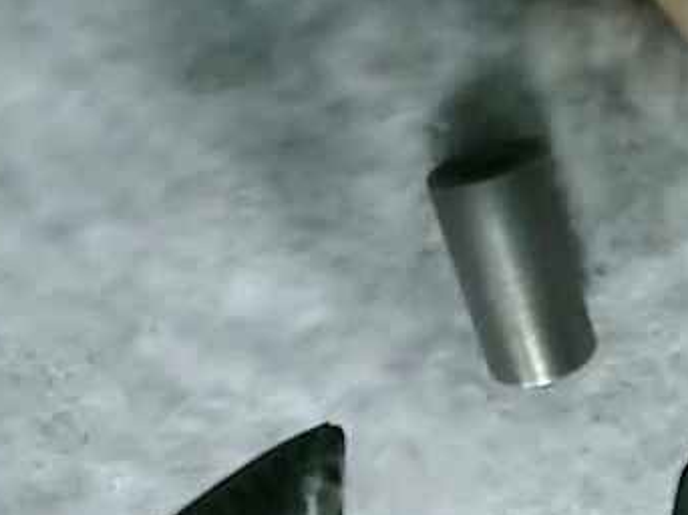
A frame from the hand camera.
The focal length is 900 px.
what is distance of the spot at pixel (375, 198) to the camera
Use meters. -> ~0.143 meters
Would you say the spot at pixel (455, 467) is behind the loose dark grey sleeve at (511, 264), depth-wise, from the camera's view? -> yep
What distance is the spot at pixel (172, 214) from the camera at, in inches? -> ~5.7 inches
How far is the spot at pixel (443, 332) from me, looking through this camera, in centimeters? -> ~15.1 centimeters
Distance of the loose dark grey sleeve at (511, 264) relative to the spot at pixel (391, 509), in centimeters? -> ~5.8 centimeters
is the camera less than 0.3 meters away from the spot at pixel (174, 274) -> yep
